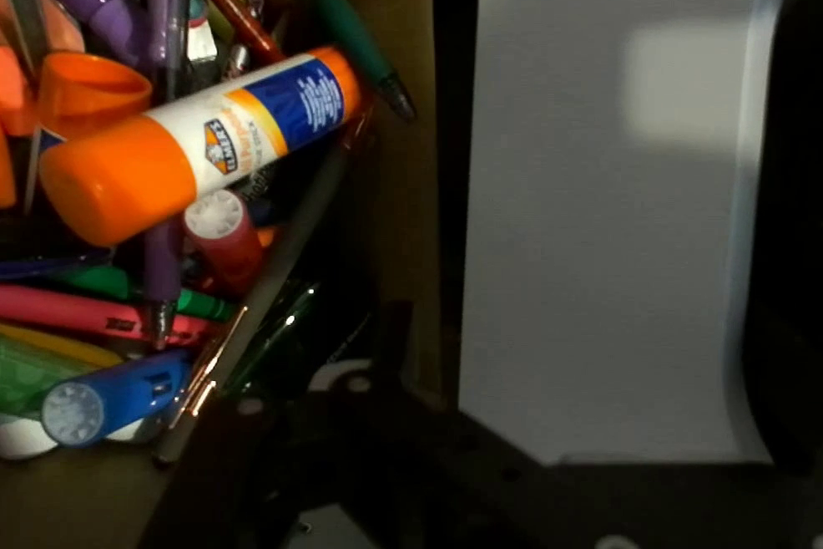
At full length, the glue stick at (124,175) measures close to 97mm.
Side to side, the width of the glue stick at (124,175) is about 26mm.
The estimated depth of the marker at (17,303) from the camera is 167mm.
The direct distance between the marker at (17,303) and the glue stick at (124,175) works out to 53mm.
